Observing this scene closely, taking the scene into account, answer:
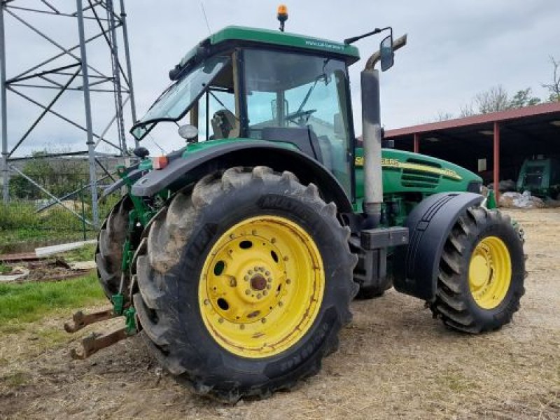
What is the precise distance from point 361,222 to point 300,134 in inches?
31.7

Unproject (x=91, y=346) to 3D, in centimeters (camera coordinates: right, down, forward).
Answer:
(-110, 79, 285)

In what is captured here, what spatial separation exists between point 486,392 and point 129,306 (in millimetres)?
2236

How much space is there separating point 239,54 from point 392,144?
1717 millimetres

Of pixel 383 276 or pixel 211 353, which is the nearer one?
pixel 211 353

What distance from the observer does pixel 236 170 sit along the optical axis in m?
2.79

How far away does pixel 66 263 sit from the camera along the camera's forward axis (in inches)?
293

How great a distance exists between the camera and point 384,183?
13.8 ft

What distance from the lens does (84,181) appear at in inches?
530

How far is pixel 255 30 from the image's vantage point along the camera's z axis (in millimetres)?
3221

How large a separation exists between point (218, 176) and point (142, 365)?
1479mm

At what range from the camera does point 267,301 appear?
2926mm

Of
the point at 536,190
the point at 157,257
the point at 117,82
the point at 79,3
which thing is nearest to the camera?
the point at 157,257

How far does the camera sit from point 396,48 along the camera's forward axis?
11.2 ft

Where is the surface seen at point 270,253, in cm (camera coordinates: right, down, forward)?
(-6, 27, 297)

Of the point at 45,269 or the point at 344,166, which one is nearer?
the point at 344,166

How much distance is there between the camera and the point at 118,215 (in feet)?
13.4

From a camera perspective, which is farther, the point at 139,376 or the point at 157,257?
the point at 139,376

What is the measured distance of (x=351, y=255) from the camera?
3.00 m

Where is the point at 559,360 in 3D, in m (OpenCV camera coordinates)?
(1.84, 0.99, 3.21)

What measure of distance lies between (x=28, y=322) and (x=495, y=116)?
14880mm

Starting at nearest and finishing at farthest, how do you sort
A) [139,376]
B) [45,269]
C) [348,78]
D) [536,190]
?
[139,376] < [348,78] < [45,269] < [536,190]

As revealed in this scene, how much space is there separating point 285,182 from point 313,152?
83 cm
